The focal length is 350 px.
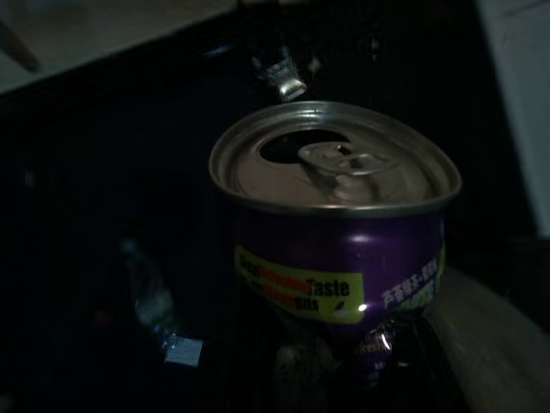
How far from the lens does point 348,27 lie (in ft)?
1.771

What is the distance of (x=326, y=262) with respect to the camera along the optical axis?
6.3 cm

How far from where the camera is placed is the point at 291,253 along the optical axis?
6.4 centimetres

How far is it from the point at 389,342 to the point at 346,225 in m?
0.026

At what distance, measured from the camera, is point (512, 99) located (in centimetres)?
58.1

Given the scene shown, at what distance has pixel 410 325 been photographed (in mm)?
68

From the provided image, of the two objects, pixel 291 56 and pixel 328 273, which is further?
pixel 291 56

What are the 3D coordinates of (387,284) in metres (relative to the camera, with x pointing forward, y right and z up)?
(0.065, 0.020, -0.015)

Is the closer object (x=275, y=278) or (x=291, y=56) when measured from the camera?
(x=275, y=278)

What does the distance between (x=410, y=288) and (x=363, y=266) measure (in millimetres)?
13

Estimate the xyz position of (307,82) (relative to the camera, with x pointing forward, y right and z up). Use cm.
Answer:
(54.5, 4.6, 19.3)

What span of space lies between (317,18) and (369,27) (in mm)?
83

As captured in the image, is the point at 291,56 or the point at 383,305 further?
the point at 291,56

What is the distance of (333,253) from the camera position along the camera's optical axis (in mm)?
62

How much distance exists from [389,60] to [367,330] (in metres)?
0.574

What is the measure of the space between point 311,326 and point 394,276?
18mm

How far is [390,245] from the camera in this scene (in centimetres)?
6.8

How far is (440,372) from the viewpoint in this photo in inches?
2.56

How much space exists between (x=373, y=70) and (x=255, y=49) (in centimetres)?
18.9

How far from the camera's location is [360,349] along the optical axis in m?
0.067

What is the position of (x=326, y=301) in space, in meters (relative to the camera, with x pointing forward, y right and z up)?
(0.064, 0.009, -0.017)
